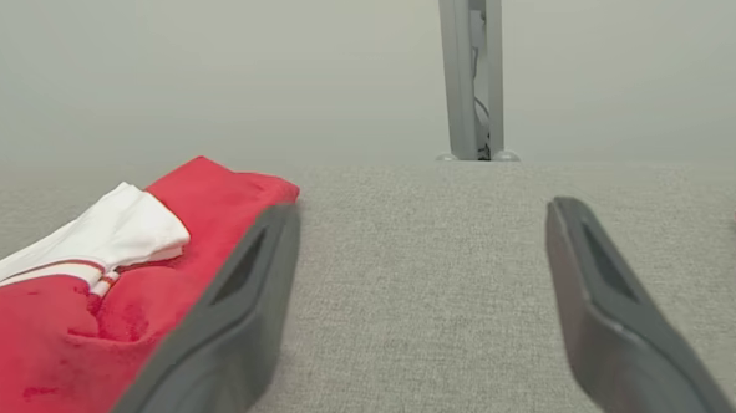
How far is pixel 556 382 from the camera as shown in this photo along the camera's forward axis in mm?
257

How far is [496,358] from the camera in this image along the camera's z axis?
0.27m

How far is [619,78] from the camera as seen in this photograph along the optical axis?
68.8 centimetres

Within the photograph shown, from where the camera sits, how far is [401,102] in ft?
2.52

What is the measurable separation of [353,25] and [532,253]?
1.554 ft

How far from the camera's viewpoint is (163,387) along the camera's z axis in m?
0.07

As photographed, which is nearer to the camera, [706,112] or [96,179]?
[96,179]

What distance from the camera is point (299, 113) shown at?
31.83 inches

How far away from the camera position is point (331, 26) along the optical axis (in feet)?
2.43

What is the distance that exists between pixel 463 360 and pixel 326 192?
0.670ft

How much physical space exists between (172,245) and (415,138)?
52.8 cm

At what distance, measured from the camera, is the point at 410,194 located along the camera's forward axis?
431 mm

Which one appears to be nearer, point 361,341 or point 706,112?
point 361,341

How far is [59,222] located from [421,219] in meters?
0.26

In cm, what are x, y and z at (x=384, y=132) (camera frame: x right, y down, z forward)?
(2.2, -9.7, 79.4)

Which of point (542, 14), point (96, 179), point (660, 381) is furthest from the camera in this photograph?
point (542, 14)

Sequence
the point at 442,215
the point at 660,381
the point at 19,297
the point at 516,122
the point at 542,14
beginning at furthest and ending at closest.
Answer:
1. the point at 516,122
2. the point at 542,14
3. the point at 442,215
4. the point at 19,297
5. the point at 660,381

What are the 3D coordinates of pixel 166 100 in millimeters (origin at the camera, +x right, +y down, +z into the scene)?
(-271, -145, 846)

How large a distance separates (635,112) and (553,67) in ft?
0.37

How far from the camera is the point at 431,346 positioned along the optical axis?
0.938 ft

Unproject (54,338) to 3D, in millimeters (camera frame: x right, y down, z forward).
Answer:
(-103, 43, 214)

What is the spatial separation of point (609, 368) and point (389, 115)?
0.72 meters
